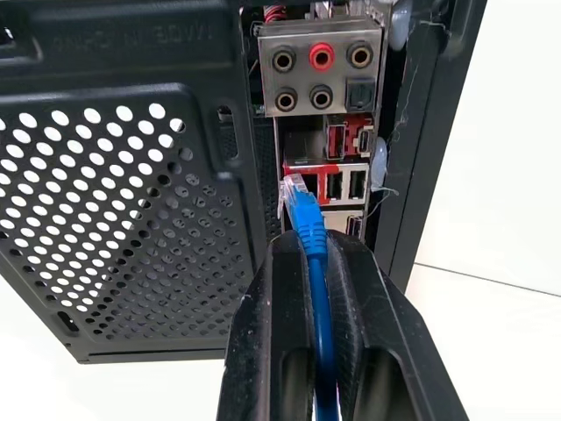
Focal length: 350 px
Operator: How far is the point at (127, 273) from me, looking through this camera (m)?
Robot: 0.156 meters
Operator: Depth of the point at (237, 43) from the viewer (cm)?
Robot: 9.6 centimeters
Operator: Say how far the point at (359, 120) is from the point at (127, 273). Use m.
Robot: 0.119 meters
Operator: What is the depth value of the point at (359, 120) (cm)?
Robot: 11.5 centimeters
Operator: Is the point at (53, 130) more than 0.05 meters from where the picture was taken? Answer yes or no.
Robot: Yes
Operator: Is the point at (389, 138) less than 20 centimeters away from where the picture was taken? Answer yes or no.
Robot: Yes
